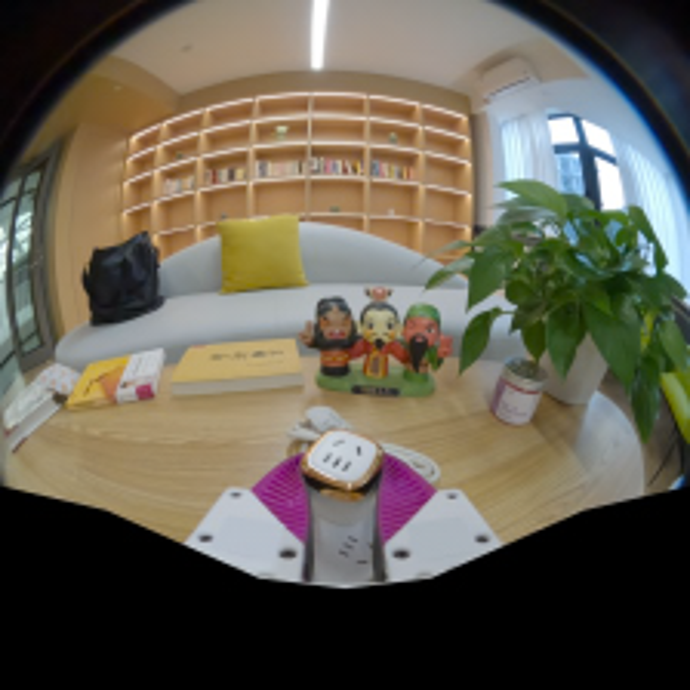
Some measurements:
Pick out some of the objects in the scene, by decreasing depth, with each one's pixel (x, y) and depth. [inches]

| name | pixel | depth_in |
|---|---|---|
| wooden bookshelf | [398, 170] | 93.1 |
| light gray sofa | [343, 263] | 50.9 |
| yellow cushion | [257, 254] | 44.3 |
| yellow book | [223, 368] | 15.1 |
| colorful figurine | [334, 334] | 14.3 |
| colorful figurine | [380, 321] | 14.0 |
| colorful figurine | [426, 346] | 13.8 |
| white tin can | [519, 389] | 11.1 |

